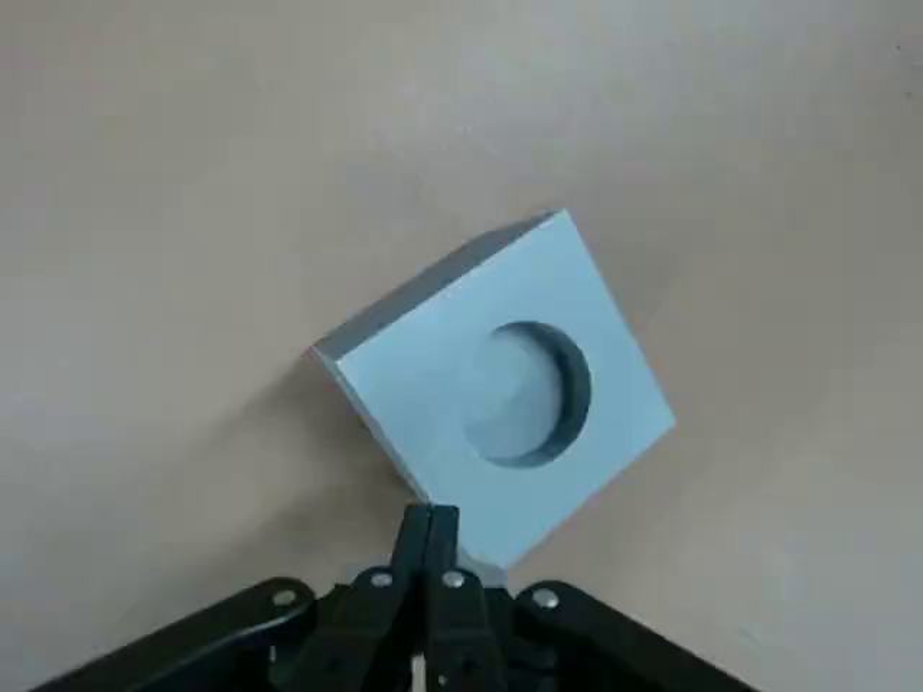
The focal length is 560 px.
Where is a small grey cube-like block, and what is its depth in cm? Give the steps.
Location: (498, 375)
Endpoints: (397, 465), (617, 312)
Size in the image = sqrt((617 - 397)^2 + (465 - 312)^2) = 268 px
Real size ≈ 9.2 cm
Distance = focal length * real size / size in the image = 560 * 9.2 / 268 = 19.2 cm
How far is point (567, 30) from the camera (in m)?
0.264
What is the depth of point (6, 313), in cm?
20.5
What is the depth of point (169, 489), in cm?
22.8
